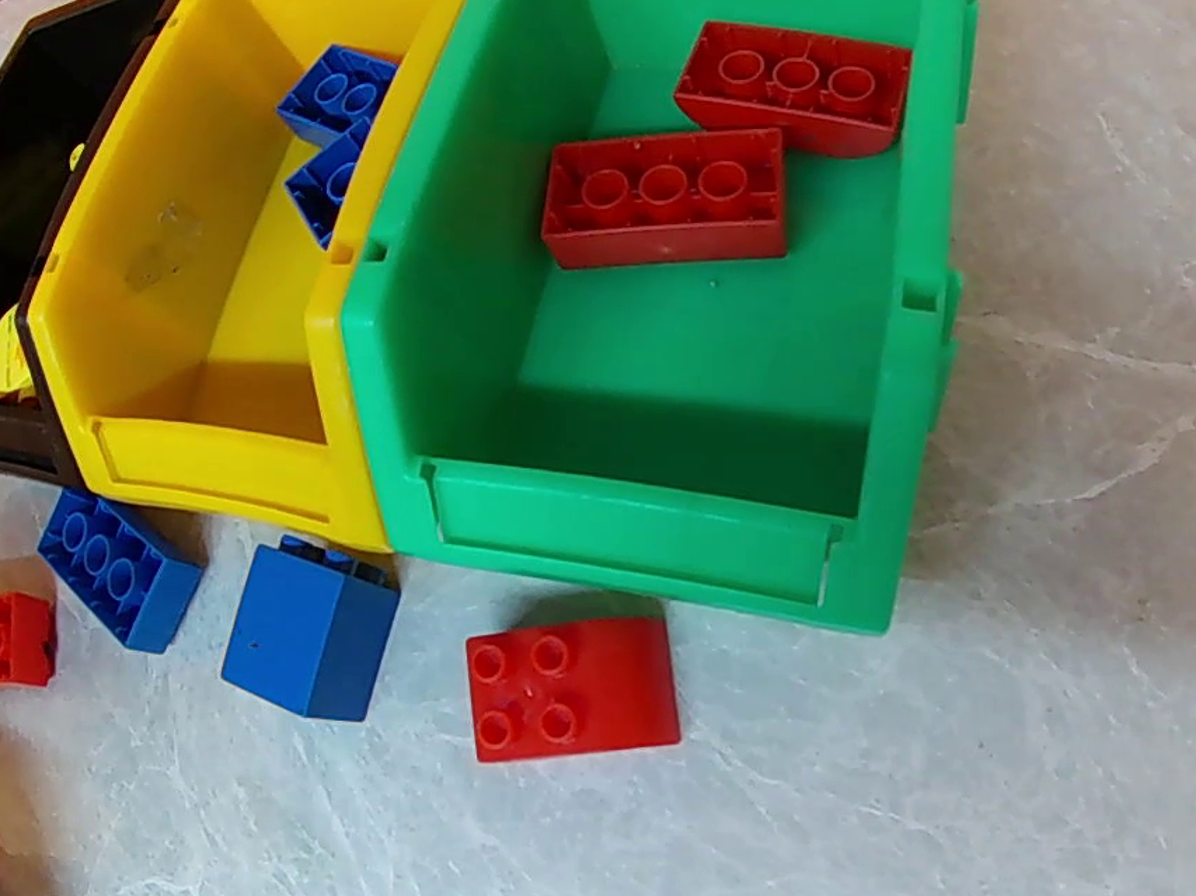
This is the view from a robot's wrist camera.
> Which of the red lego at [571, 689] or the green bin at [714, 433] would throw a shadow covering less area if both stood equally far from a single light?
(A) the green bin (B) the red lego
(B) the red lego
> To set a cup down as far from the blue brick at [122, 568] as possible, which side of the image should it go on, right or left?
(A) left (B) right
(B) right
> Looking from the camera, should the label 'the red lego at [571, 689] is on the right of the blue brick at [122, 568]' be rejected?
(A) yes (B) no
(B) no
